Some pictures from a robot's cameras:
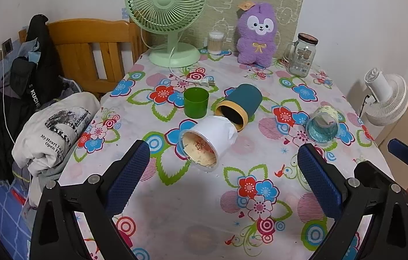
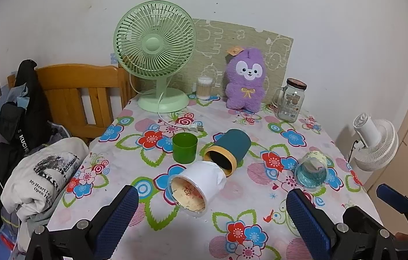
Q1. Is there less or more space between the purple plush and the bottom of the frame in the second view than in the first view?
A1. less

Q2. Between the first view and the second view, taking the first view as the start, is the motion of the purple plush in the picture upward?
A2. no

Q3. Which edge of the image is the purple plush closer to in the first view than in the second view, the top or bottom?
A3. top

